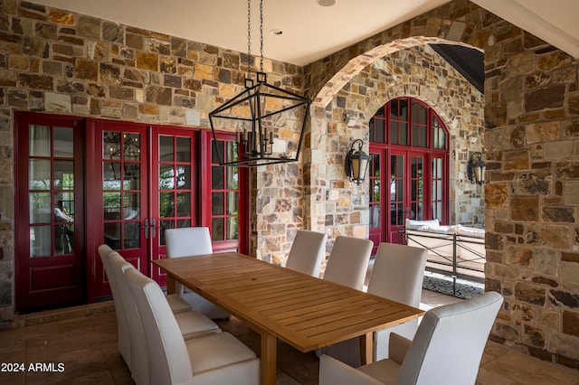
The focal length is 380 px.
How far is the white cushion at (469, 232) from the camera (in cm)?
439.5
